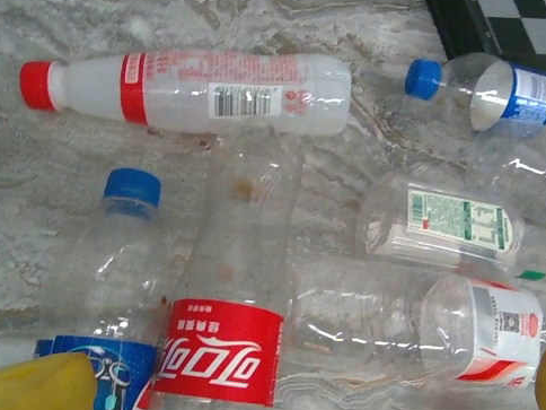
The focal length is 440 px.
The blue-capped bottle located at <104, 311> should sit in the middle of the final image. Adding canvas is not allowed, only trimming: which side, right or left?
right
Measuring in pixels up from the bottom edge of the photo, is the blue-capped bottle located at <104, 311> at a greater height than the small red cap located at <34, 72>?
no
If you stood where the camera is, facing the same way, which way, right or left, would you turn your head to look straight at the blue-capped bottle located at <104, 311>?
left
